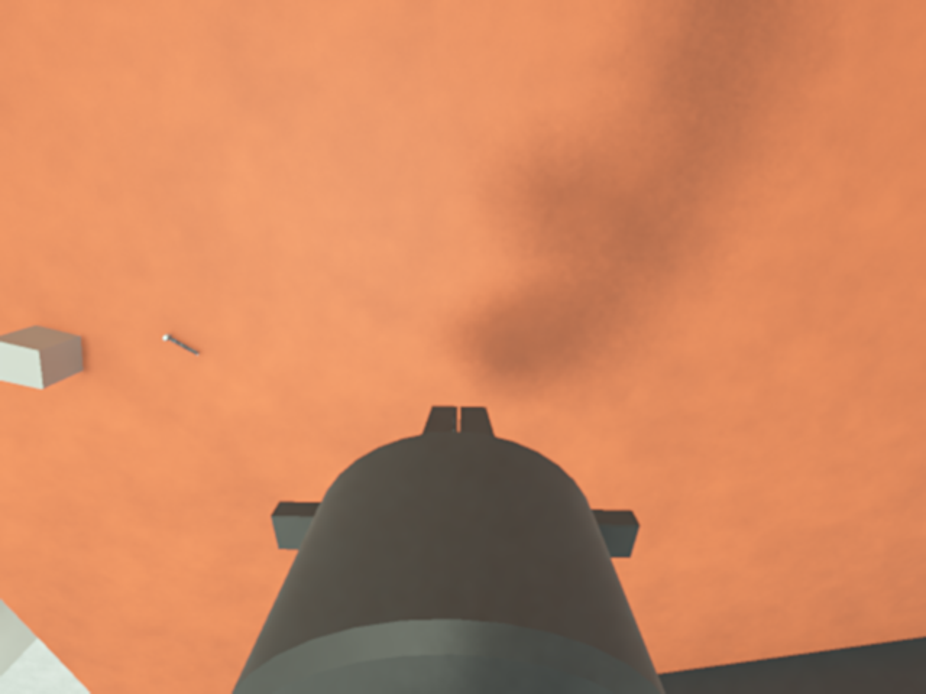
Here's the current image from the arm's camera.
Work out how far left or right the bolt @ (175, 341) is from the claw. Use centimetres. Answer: Should be 19.7 cm left.
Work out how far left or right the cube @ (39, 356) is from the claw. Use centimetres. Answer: Should be 26.3 cm left.
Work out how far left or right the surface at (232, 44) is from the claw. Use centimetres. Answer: Should be 12.3 cm left.
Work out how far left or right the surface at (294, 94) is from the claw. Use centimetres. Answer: Should be 9.4 cm left.
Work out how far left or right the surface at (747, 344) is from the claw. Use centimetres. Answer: Should be 21.3 cm right.
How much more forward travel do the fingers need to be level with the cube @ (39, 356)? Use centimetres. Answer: Looks like 8.5 cm.
